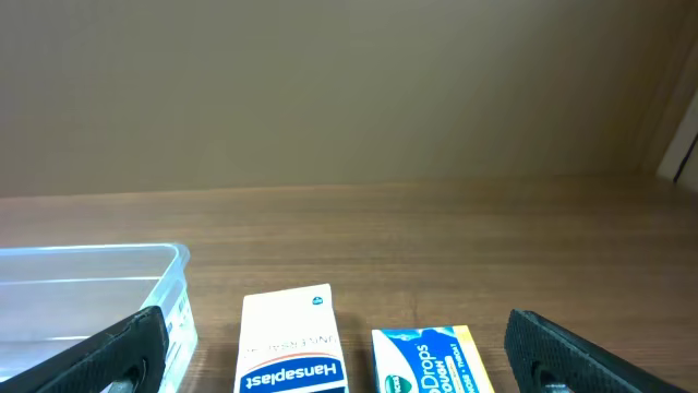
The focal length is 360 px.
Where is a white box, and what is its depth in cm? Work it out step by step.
Location: (289, 355)
Opposite edges: (240, 338), (338, 338)
Size in the image = 338 - 240 = 98 px
Actual size: about 7.9 cm
Distance = focal length * actual size / size in the image = 360 * 7.9 / 98 = 29.0 cm
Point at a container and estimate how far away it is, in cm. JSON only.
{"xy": [73, 288], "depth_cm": 31.5}
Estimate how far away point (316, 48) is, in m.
0.540
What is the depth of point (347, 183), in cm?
64.0
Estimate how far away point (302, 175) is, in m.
0.634
